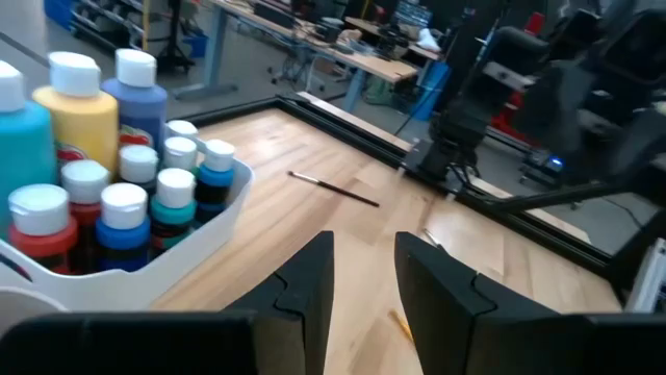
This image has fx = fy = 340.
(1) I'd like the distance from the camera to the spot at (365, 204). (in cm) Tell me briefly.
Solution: The spot at (365, 204) lies at roughly 53.1cm from the camera.
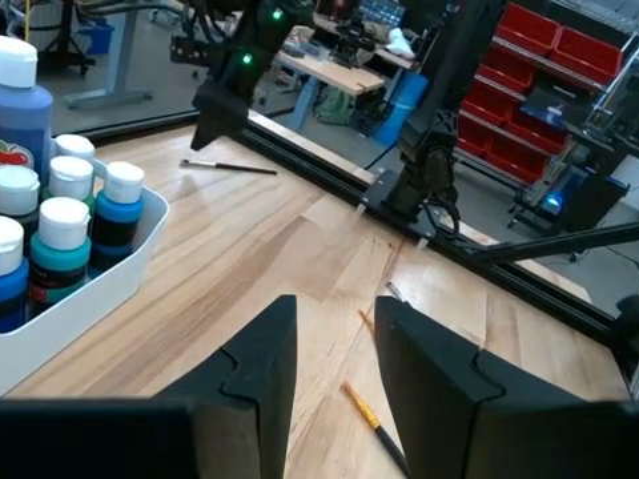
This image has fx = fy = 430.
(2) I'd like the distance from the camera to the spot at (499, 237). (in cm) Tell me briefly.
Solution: The spot at (499, 237) lies at roughly 344.6cm from the camera.
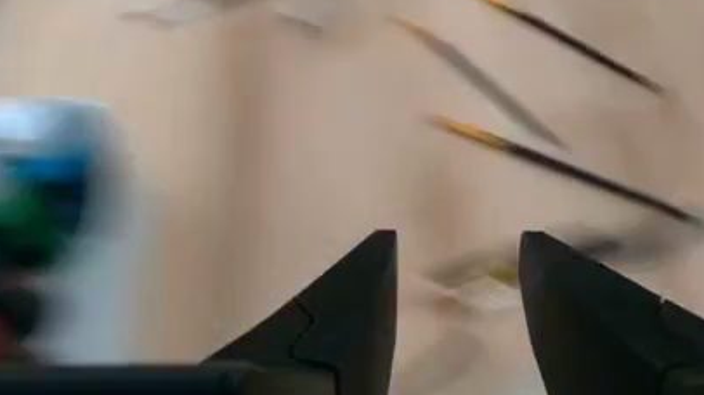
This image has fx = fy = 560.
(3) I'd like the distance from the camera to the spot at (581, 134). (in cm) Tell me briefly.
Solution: The spot at (581, 134) lies at roughly 36.4cm from the camera.
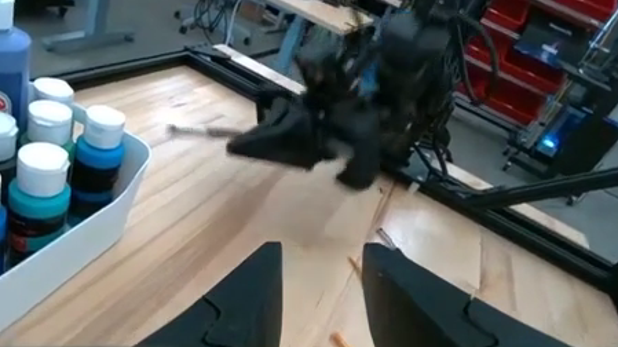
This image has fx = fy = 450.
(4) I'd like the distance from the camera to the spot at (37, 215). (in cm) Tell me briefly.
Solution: The spot at (37, 215) lies at roughly 25.3cm from the camera.
